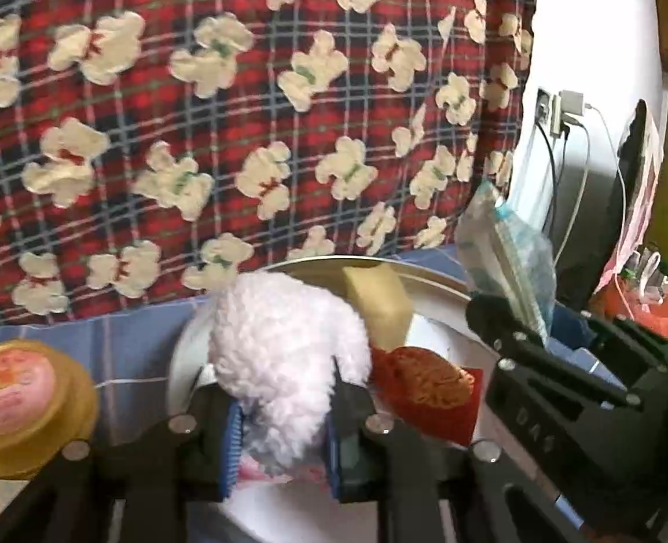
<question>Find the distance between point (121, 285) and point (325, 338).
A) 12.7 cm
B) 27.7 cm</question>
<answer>B</answer>
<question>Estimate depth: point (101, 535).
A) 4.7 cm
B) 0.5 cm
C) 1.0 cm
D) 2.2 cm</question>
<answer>A</answer>
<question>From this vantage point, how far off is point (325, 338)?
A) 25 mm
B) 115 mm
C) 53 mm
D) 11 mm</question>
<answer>B</answer>
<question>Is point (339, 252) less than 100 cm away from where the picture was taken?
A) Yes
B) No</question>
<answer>A</answer>
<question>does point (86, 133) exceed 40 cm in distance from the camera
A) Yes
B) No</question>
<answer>B</answer>
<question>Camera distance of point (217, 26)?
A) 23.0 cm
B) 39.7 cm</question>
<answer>A</answer>
